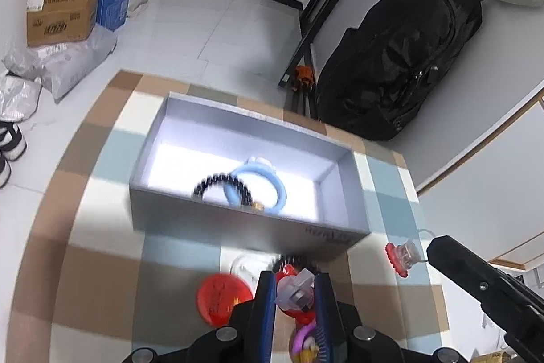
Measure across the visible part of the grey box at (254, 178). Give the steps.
True span ≈ 11.5 cm
Edges: (241, 248), (267, 117)
Span in the image = sqrt((267 - 241)^2 + (248 - 117)^2) = 134 px
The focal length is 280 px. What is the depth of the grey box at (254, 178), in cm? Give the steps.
Depth = focal length * true span / span in the image = 280 * 11.5 / 134 = 24.0 cm
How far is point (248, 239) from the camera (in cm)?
21.0
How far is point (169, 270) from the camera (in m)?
0.191
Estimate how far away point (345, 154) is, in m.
0.267
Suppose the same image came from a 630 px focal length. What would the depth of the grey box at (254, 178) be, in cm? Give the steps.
Depth = focal length * true span / span in the image = 630 * 11.5 / 134 = 54.1 cm
